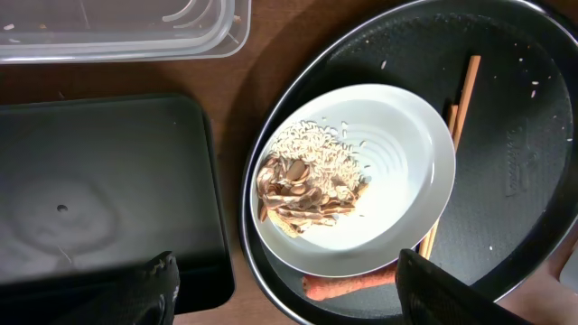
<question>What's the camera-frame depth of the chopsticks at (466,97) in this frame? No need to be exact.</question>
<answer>~0.26 meters.</answer>
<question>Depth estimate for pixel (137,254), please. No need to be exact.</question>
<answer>~0.26 meters.</answer>
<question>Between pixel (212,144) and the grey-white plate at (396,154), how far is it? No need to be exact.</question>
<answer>~0.16 meters.</answer>
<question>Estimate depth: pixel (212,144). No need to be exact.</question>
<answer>~0.23 meters.</answer>
